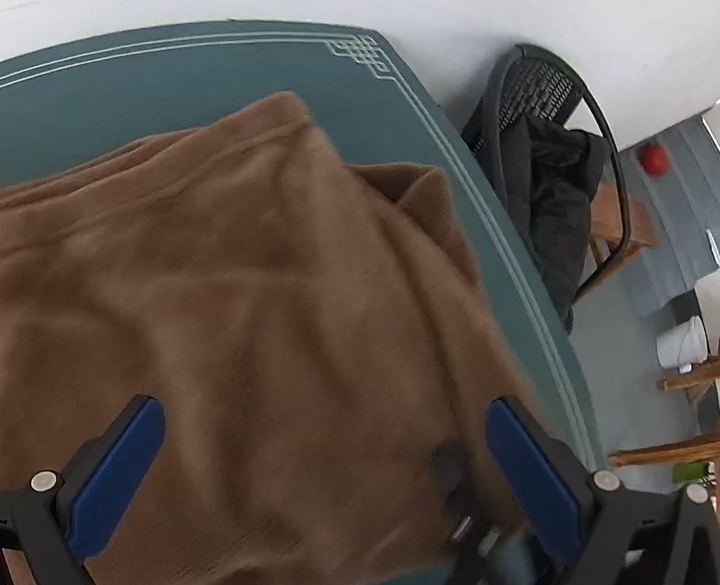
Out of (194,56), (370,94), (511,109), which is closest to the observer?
(194,56)

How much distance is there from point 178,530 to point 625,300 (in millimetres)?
2319

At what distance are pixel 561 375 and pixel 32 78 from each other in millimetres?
572

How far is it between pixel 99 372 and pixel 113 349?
0.047ft

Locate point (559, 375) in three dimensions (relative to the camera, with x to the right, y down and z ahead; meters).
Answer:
(0.196, 0.081, 0.336)

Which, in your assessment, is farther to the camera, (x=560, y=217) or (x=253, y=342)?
(x=560, y=217)

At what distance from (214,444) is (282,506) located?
1.82 inches

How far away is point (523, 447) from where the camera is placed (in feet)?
0.278

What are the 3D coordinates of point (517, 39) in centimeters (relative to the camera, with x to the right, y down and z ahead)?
(30.2, -46.0, 55.5)

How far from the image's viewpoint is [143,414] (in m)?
0.088

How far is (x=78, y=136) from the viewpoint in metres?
0.217

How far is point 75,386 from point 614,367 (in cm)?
203.8

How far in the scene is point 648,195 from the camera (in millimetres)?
1891

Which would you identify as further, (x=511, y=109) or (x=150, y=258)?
(x=511, y=109)

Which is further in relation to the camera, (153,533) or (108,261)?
(108,261)

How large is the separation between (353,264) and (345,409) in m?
0.083

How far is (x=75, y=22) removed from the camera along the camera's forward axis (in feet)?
0.719

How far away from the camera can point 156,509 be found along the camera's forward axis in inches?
5.60

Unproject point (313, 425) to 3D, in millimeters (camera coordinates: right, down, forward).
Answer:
(-24, 70, 193)

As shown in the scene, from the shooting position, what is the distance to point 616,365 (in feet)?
5.237

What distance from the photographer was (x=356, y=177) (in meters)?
0.250

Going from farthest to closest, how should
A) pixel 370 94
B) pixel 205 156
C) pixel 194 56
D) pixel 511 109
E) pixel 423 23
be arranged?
pixel 511 109, pixel 423 23, pixel 370 94, pixel 194 56, pixel 205 156

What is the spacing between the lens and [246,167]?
223 millimetres
